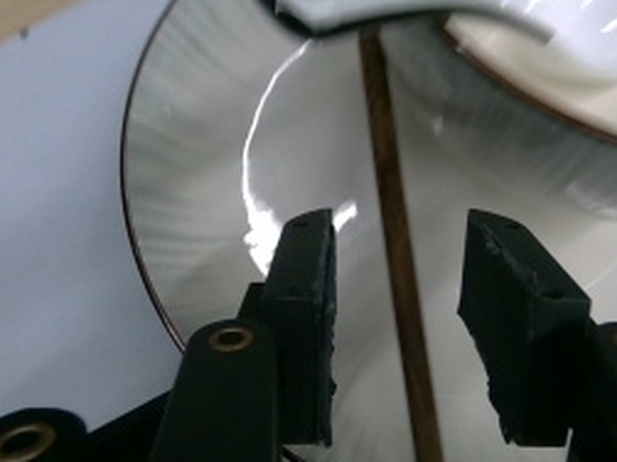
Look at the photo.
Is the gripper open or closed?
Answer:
The gripper is open, with a wide gap between its jaws.
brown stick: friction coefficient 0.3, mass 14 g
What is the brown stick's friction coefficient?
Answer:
The brown stick's friction coefficient is 0.3.
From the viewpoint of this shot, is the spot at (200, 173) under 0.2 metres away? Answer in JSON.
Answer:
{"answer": true}
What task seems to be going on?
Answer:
The robot seems to be about to pick up the thin brown stick between its jaws.
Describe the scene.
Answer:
Two dark gripper jaws reach over a glossy, pale round dish with a dark rim. A thin brown stick lies across the dish between the jaws. Part of another pale, dark-rimmed dish shows at the top right, and a pale surface is visible at the left.
